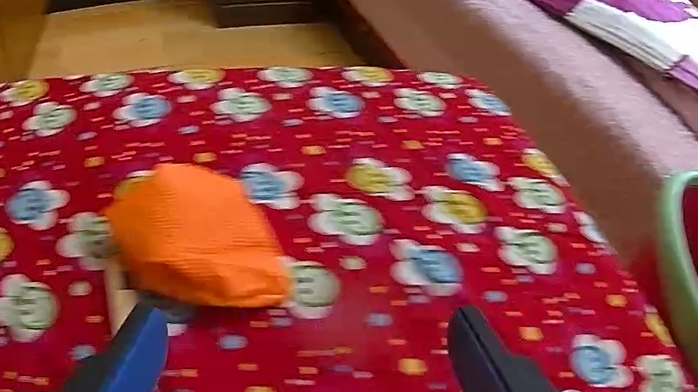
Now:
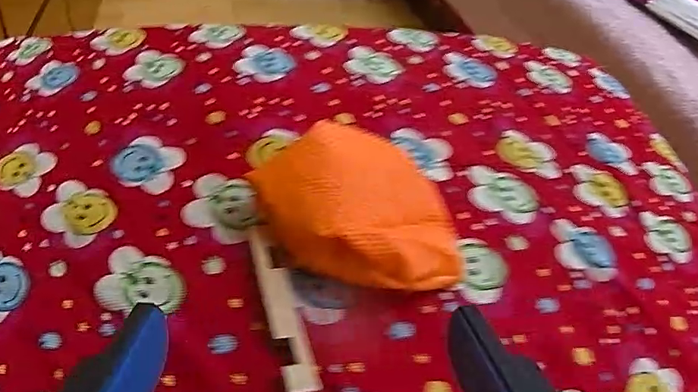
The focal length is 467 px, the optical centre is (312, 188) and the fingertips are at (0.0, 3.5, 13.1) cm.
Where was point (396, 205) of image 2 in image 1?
[223, 234]
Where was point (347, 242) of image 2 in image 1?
[172, 267]
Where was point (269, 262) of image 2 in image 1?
[122, 285]
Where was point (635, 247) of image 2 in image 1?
[486, 261]
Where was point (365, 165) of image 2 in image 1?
[199, 200]
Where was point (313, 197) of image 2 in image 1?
[147, 230]
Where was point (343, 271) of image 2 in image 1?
[176, 291]
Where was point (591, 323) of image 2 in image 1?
[424, 335]
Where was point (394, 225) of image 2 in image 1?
[219, 251]
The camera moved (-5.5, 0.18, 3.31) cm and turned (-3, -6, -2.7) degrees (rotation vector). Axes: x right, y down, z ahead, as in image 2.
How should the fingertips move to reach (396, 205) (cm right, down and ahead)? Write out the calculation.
Match in image 1: (223, 234)
Lens distortion: small
With the camera's turn undone = (223, 234) rotated by (3, 6, 2.7) degrees = (272, 206)
Disparity in x = 272 - 396 = -124 px
Pixels from centre = 272 - 312 = -40 px
Depth = (focal length × move right - pixels from centre × move ahead) / disparity = (467 × (-5.5) - (-40) × 3.31) / (-124) = (-2568.5 - (-132.4)) / (-124) = -2436.1 / (-124) = 19.6 cm
Right of the camera = (x - centre x) × depth / focal length = (396 - 312) × 19.6 / 467 = 3.5 cm
Down from the camera = (y - centre y) × depth / focal length = (205 - 188) × 19.6 / 467 = 0.7 cm
From the fingertips = (right, down, depth) - fingertips = (3.5, 0.7, 19.6) - (0.0, 3.5, 13.1) = (3.5, -2.8, 6.5) cm
Would the fingertips close on that exact spot? no
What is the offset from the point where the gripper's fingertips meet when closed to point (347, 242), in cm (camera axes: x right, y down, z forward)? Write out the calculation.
Match in image 1: (172, 267)
Lens distortion: small
With the camera's turn undone = (172, 267) rotated by (3, 6, 2.7) degrees = (222, 235)
Disparity in x = 222 - 347 = -125 px
Pixels from centre = 222 - 312 = -90 px
Depth = (focal length × move right - pixels from centre × move ahead) / disparity = (467 × (-5.5) - (-90) × 3.31) / (-125) = (-2568.5 - (-297.9)) / (-125) = -2270.6 / (-125) = 18.2 cm
Right of the camera = (x - centre x) × depth / focal length = (347 - 312) × 18.2 / 467 = 1.4 cm
Down from the camera = (y - centre y) × depth / focal length = (242 - 188) × 18.2 / 467 = 2.1 cm
From the fingertips = (right, down, depth) - fingertips = (1.4, 2.1, 18.2) - (0.0, 3.5, 13.1) = (1.4, -1.4, 5.1) cm
Would the fingertips close on that exact spot? no
